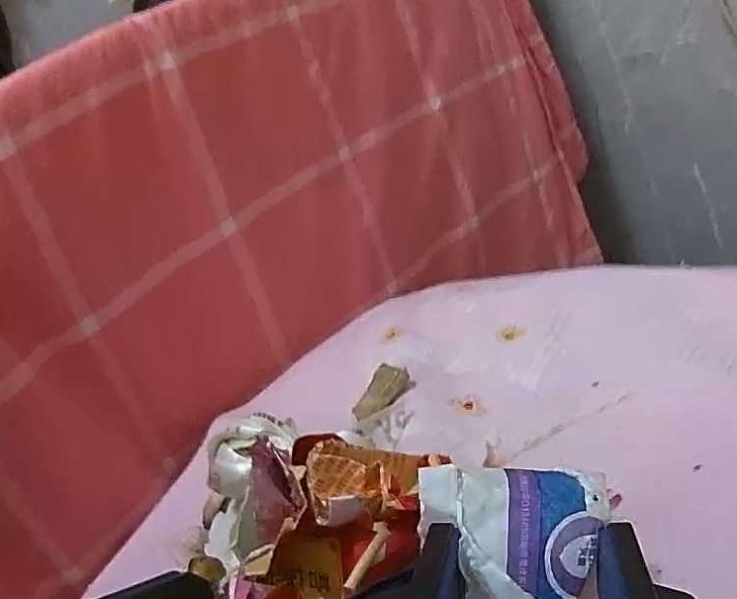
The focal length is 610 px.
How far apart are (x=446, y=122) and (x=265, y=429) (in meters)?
0.321

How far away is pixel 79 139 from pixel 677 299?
0.307 m

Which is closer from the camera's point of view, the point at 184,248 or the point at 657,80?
the point at 184,248

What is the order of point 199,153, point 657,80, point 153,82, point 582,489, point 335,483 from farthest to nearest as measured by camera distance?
1. point 657,80
2. point 199,153
3. point 153,82
4. point 335,483
5. point 582,489

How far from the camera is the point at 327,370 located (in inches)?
12.89

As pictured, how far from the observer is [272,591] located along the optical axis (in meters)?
0.173

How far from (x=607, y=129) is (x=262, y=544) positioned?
613mm

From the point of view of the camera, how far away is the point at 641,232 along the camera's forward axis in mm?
674

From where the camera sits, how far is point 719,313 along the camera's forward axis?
21.8 cm

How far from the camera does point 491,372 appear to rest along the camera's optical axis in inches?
10.36

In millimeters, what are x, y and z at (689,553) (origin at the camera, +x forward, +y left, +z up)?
(132, -81, -66)

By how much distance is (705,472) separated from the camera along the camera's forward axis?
0.153 m

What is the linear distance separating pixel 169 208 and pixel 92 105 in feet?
0.250

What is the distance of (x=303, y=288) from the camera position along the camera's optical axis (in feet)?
1.323

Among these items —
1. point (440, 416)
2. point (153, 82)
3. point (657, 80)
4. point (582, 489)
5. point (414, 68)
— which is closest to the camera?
point (582, 489)

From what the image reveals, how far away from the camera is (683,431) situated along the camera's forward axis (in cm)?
17.4

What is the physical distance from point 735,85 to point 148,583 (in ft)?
2.099

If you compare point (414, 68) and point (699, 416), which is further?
point (414, 68)

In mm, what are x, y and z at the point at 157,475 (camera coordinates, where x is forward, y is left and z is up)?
(342, 131, -99)

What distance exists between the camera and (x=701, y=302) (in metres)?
0.232

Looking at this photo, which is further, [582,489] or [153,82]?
[153,82]

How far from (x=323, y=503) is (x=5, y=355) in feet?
0.679

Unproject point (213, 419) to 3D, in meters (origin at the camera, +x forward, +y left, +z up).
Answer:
(0.369, 0.099, -0.071)
